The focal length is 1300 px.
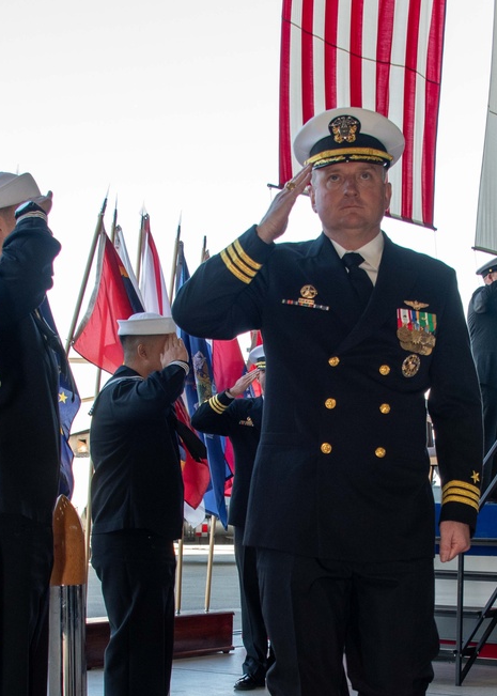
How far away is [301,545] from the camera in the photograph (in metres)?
3.49

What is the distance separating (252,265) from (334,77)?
5809mm

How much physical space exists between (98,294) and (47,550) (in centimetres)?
603

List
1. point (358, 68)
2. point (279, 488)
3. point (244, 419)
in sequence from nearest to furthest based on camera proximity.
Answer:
point (279, 488) < point (244, 419) < point (358, 68)

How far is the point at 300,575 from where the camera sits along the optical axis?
138 inches

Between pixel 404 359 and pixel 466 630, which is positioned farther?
pixel 466 630

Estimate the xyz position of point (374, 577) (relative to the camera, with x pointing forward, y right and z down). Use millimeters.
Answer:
(3556, 349, 635)

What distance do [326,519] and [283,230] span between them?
815 millimetres

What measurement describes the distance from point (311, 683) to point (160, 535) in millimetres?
2341

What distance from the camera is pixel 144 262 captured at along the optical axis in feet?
35.4

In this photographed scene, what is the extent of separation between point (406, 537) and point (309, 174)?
1070 millimetres

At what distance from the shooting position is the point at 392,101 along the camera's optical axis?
9556mm

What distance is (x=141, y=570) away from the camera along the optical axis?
573 cm

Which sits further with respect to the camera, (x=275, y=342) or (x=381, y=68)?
(x=381, y=68)

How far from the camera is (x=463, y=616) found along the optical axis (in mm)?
9319

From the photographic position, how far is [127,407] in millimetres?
5849

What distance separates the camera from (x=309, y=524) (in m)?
3.50

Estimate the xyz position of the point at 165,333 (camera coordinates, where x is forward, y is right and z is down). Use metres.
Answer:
(6.14, -0.39, -0.07)

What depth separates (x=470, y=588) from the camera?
405 inches

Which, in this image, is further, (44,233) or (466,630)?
(466,630)

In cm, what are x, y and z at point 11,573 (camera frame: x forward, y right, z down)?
(378, -69, 66)

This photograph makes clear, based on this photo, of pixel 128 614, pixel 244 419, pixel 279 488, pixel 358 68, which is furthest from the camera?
pixel 358 68

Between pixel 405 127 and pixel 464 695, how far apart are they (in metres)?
4.16
